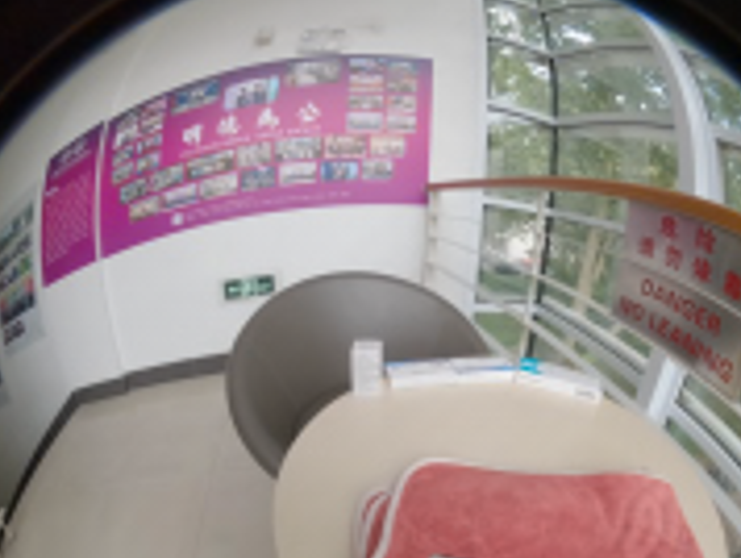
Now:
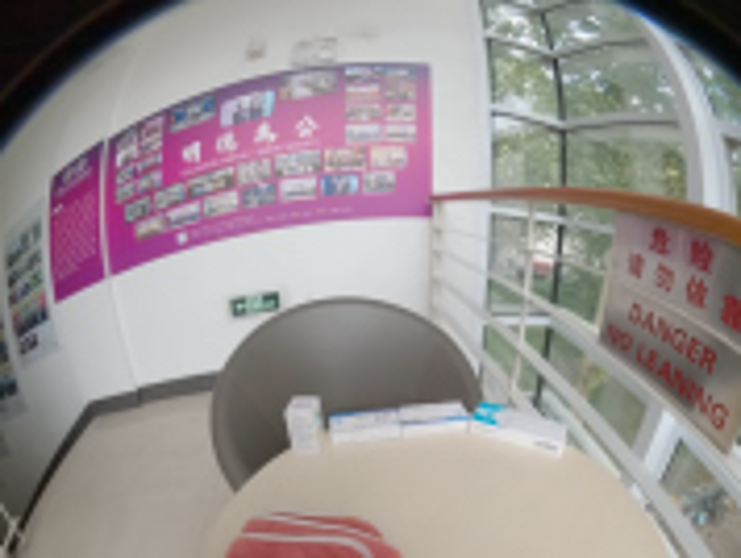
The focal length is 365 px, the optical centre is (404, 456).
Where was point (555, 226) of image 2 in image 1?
[542, 217]
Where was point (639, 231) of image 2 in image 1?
[650, 218]
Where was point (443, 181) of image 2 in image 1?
[439, 170]
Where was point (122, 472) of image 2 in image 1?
[112, 458]
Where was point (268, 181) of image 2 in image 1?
[268, 164]
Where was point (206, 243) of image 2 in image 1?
[201, 225]
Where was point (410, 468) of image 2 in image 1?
[473, 408]
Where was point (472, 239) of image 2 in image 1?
[469, 226]
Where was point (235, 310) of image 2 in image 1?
[227, 293]
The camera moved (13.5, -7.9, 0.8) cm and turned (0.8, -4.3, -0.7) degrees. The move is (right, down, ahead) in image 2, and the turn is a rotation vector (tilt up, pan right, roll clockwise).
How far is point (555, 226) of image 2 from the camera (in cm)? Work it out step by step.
Same point in image 1: (542, 217)
Lens distortion: too large to triangulate
Depth: about 208.6 cm
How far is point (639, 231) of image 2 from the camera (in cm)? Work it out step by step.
Same point in image 1: (650, 218)
Lens distortion: too large to triangulate
Depth: about 46.0 cm
